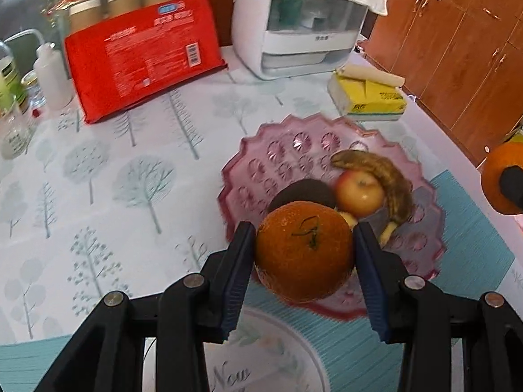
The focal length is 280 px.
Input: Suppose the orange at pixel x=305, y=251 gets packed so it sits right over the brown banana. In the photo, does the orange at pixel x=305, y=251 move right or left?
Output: right
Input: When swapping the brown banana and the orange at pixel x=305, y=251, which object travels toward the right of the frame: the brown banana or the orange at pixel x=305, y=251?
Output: the orange
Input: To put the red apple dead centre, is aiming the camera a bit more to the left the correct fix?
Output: no
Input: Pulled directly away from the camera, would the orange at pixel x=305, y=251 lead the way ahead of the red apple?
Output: no
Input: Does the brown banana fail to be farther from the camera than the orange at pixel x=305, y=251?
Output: no
